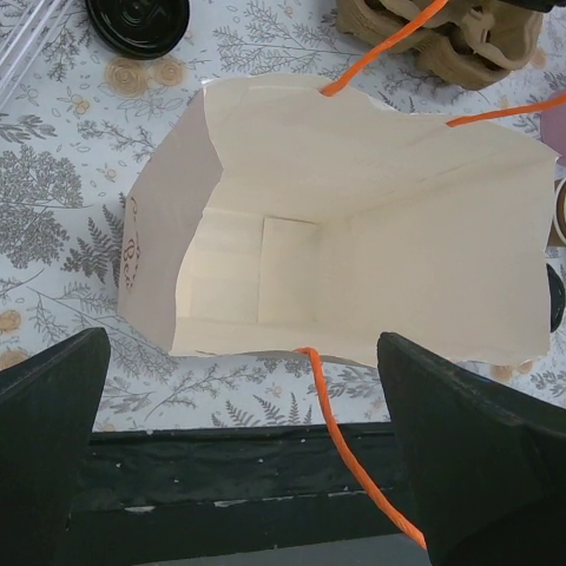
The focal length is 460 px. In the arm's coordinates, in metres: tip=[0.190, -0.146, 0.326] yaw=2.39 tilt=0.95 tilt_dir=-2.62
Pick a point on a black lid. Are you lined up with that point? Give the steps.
Black lid: at (140, 28)
Where the gripper would land if lowered straight down: (124, 310)
Offset right in the picture ≈ 0.011 m
Offset up in the picture ≈ 0.254 m
Picture right, in the arm's axes = (cos(yaw), sin(yaw)) = (cos(2.39), sin(2.39)) = (-0.731, 0.683)
Picture up, in the arm's axes = (-sin(yaw), cos(yaw)) = (-0.683, -0.731)
Move = offset right * picture right + offset up * picture up = 0.011 * (-0.731, 0.683) + 0.254 * (-0.683, -0.731) = (-0.182, -0.178) m
New position = tip + move = (0.190, -0.146) + (-0.182, -0.178) = (0.008, -0.324) m
Length of the move = sqrt((-0.182)^2 + (-0.178)^2) = 0.255 m
Lined up (within 0.02 m)? 0.255 >= 0.02, so no
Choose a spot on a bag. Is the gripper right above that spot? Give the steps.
Bag: at (297, 217)
Where the gripper would land if lowered straight down: (124, 310)
Offset right in the picture ≈ 0.174 m
Offset up in the picture ≈ 0.095 m
Picture right, in the arm's axes = (cos(yaw), sin(yaw)) = (cos(2.39), sin(2.39)) = (-0.731, 0.683)
Picture up, in the arm's axes = (-sin(yaw), cos(yaw)) = (-0.683, -0.731)
Move = offset right * picture right + offset up * picture up = 0.174 * (-0.731, 0.683) + 0.095 * (-0.683, -0.731) = (-0.192, 0.049) m
New position = tip + move = (0.190, -0.146) + (-0.192, 0.049) = (-0.002, -0.097) m
Length of the move = sqrt((-0.192)^2 + 0.049^2) = 0.198 m
Lined up (within 0.02 m)? 0.198 >= 0.02, so no
